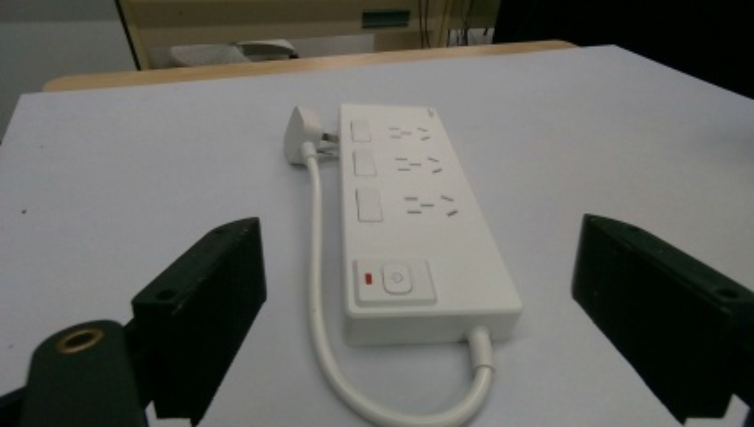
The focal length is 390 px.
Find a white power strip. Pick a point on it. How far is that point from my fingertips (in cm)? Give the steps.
Where the fingertips would meet: pixel (410, 239), depth ≈ 11.4 cm
White power strip: pixel (431, 289), depth ≈ 18.3 cm
Forward = object depth - fingertip depth = 18.3 - 11.4 = 6.9 cm
Right of the fingertips ≈ 1.6 cm
Down from the fingertips ≈ 2.8 cm
Total distance = √(forward² + right² + down²) = √(6.9² + 1.6² + 2.8²) = 7.6 cm
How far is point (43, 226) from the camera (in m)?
0.23
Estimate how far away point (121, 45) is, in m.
1.20
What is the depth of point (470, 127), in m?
0.37
